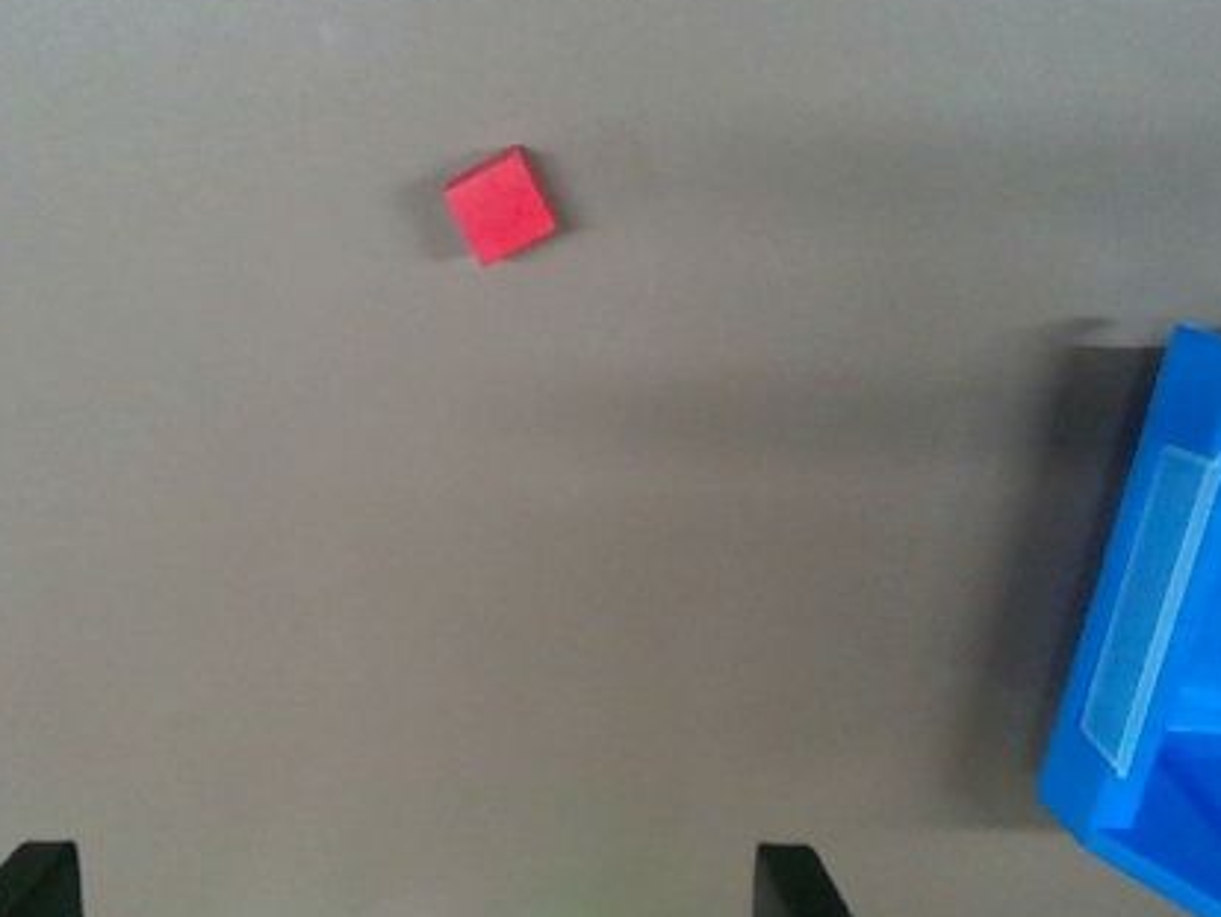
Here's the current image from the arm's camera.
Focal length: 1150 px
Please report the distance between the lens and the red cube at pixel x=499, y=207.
46 cm.
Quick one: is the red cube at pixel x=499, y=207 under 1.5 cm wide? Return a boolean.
False
